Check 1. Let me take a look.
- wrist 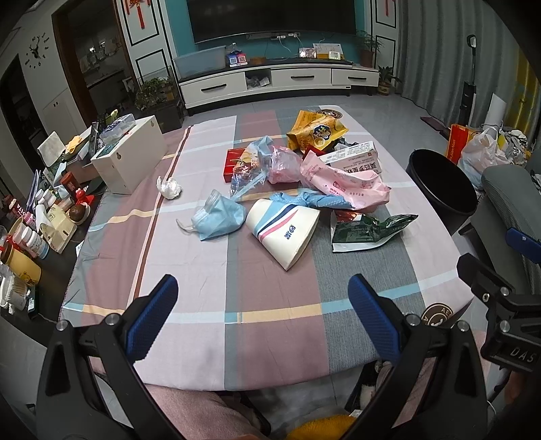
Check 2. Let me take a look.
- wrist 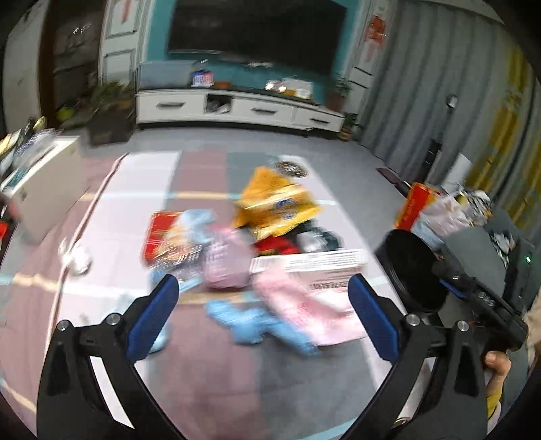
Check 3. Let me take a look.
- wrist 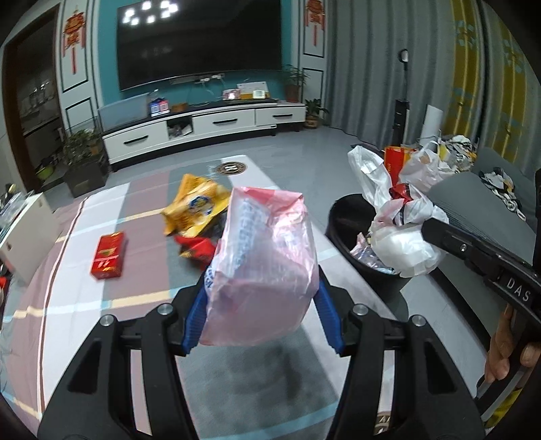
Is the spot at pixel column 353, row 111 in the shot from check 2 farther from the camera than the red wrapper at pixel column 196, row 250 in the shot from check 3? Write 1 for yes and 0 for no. 1
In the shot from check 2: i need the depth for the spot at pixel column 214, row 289 0.257 m
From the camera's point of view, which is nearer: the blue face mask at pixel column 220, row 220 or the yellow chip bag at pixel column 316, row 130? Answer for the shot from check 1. the blue face mask
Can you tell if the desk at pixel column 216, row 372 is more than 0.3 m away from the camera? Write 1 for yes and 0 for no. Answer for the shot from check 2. 0
